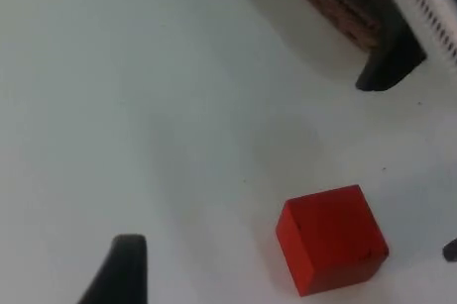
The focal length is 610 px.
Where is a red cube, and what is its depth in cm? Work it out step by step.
Location: (331, 239)
Edges: (283, 251), (377, 227)
Apparent span = sqrt((377 - 283)**2 + (251 - 227)**2) = 97 px
Actual span ~ 6.5 cm
Distance from the camera = focal length * actual span / apparent span = 610 * 6.5 / 97 = 40.9 cm
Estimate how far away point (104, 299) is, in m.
0.086
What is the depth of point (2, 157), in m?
0.475
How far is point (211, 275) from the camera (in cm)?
41.6
